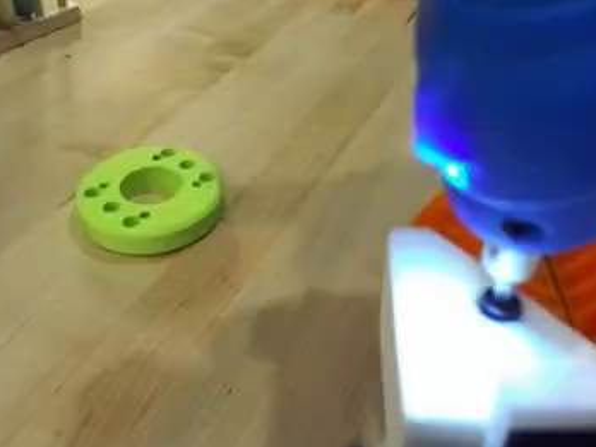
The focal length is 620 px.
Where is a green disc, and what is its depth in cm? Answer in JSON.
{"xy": [148, 199], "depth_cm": 40.5}
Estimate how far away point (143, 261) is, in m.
0.368
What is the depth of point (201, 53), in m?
0.575
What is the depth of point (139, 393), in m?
0.301
